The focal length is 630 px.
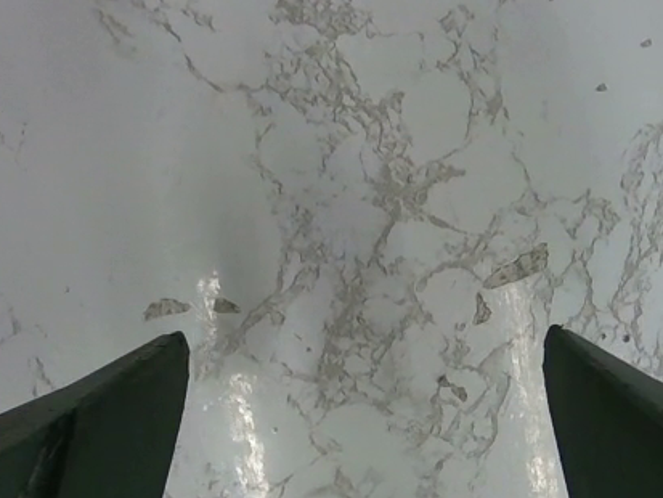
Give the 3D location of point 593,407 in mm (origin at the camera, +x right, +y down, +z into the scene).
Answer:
(49, 29, 113)

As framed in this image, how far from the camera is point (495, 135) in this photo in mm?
223

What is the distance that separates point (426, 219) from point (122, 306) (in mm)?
111

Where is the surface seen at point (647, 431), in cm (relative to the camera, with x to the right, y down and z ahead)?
(4.7, 2.7, 9.0)

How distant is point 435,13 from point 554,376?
13.8cm

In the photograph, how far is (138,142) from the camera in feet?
0.73

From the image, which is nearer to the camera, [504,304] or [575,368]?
[575,368]

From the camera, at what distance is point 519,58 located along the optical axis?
0.22 meters

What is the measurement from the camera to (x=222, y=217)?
0.22m

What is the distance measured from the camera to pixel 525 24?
0.22m

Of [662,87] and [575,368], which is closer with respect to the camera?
[575,368]

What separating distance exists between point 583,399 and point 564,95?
0.14 meters

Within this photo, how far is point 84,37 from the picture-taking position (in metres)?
0.22

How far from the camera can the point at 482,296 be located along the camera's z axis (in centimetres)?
22.6

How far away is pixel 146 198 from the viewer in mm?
223

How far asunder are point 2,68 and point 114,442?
0.538 feet

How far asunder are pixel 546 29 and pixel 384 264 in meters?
0.10

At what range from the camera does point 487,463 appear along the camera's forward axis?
0.23m

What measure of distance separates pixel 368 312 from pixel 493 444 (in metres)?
0.07

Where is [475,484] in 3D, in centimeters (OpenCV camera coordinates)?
(5.4, 8.8, 23.0)
